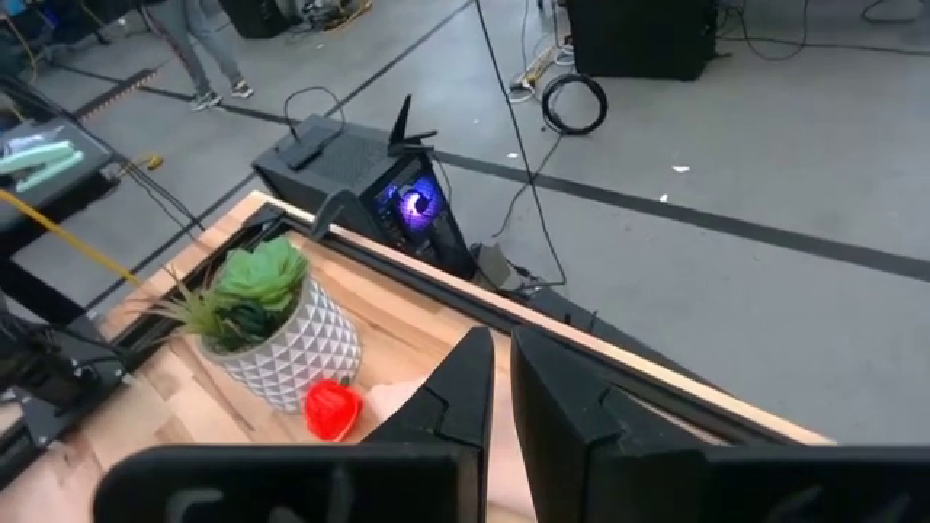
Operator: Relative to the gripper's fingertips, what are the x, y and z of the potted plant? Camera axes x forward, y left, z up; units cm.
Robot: (34.6, 19.4, -3.8)
